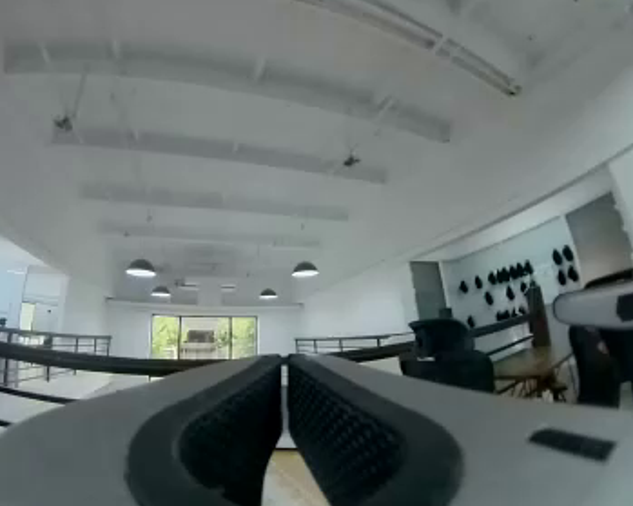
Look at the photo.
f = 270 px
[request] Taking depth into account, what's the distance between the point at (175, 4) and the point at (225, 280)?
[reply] 6.46 m
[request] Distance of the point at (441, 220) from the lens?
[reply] 4.00 m
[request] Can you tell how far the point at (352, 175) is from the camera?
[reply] 4.60 m
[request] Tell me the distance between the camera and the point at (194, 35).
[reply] 1.91 m
